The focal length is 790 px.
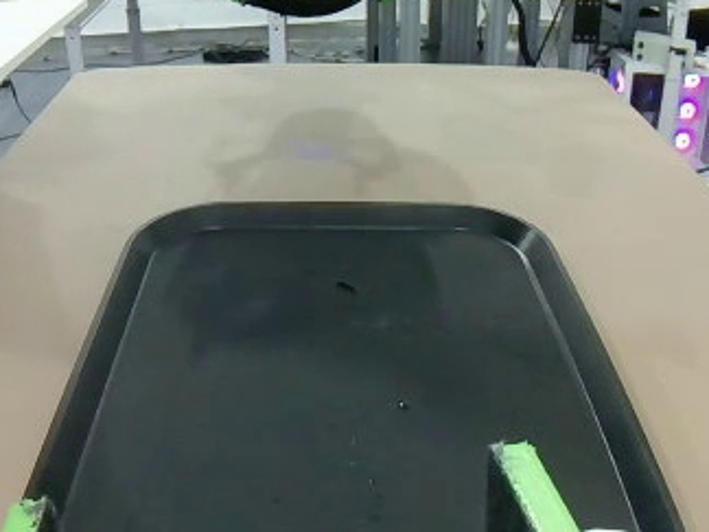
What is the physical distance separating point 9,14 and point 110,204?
74.9cm

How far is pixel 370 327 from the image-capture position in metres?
0.43

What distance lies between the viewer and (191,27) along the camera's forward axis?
150.87 inches

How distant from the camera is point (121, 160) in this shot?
0.62 metres

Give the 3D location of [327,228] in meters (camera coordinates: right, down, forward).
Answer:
(-0.018, -0.025, 0.525)

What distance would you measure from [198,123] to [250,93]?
0.307 ft

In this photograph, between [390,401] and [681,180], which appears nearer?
[390,401]

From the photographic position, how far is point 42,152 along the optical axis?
631 mm

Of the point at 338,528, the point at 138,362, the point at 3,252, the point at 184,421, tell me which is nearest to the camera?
the point at 338,528

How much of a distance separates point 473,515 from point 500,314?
150 millimetres

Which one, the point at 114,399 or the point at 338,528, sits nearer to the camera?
the point at 338,528

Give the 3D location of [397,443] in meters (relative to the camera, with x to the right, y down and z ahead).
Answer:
(0.021, 0.081, 0.357)

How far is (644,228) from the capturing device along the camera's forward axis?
0.54 m

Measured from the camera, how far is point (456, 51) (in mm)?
2732

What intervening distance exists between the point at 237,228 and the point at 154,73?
0.37m

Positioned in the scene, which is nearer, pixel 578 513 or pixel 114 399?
pixel 578 513

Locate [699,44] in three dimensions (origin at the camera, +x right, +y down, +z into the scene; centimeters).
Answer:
(141.7, -87.2, 293.8)

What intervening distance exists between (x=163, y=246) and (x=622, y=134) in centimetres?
43.3

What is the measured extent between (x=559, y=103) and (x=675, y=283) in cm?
32.3

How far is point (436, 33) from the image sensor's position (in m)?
2.76

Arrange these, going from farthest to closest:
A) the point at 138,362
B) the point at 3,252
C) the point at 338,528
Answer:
the point at 3,252 → the point at 138,362 → the point at 338,528

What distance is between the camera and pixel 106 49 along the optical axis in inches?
133.35

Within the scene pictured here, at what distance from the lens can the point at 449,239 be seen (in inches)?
20.33
